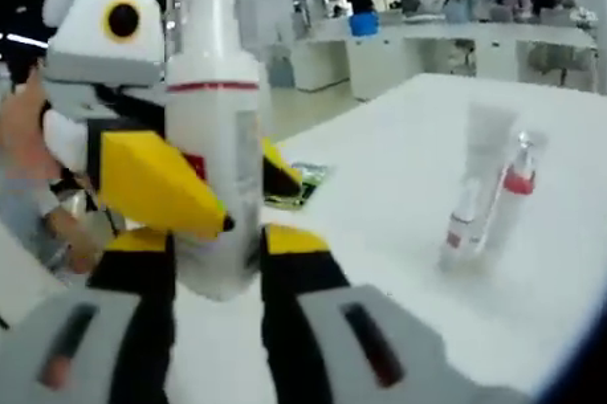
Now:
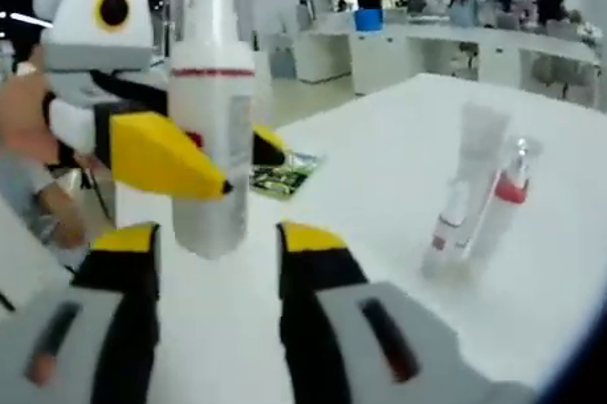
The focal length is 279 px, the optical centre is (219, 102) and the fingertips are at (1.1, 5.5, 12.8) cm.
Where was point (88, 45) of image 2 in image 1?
[96, 57]
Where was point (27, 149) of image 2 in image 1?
[32, 165]
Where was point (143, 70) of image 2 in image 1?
[152, 86]
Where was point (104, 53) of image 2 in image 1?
[112, 66]
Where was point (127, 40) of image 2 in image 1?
[137, 52]
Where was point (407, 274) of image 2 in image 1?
[424, 270]
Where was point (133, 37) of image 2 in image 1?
[143, 49]
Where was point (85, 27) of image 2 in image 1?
[93, 37]
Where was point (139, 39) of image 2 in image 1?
[150, 51]
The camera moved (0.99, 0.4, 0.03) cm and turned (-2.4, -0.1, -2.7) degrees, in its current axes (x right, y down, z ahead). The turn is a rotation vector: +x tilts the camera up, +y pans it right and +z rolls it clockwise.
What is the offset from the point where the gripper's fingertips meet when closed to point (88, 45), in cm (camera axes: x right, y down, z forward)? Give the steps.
In image 1: (96, 57)
Lens distortion: too large to triangulate
Depth ≈ 16.2 cm
Right of the camera ≈ -8.4 cm
Down from the camera ≈ -3.6 cm
From the fingertips = (right, down, depth) − fingertips = (-8.4, -3.6, 16.2) − (1.1, 5.5, 12.8) = (-9.5, -9.1, 3.4) cm
Would closing now pinch that exact spot? no
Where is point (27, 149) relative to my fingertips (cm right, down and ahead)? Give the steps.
In image 1: (32, 165)
Lens distortion: too large to triangulate
Depth ≈ 18.3 cm
Right of the camera ≈ -15.5 cm
Down from the camera ≈ 3.8 cm
From the fingertips = (right, down, depth) − fingertips = (-15.5, 3.8, 18.3) − (1.1, 5.5, 12.8) = (-16.6, -1.7, 5.5) cm
Would closing now pinch that exact spot? no
